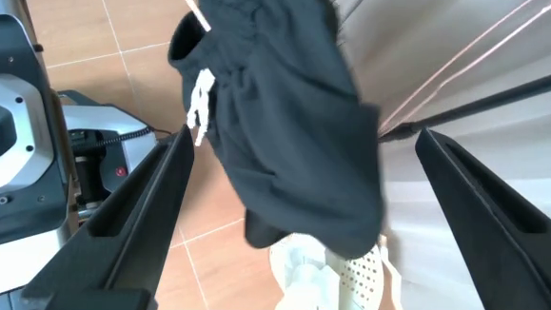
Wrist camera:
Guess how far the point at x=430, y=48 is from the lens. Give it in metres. ~0.840 m
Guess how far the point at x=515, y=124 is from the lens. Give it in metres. ~0.678 m
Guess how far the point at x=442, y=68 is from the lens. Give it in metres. ~0.825 m
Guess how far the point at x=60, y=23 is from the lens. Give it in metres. ~1.178 m
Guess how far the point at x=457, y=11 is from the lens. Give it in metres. ~0.732 m
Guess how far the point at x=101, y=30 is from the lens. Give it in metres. ~1.216 m
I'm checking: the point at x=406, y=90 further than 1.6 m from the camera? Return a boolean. false
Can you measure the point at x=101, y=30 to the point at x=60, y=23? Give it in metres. ~0.141 m
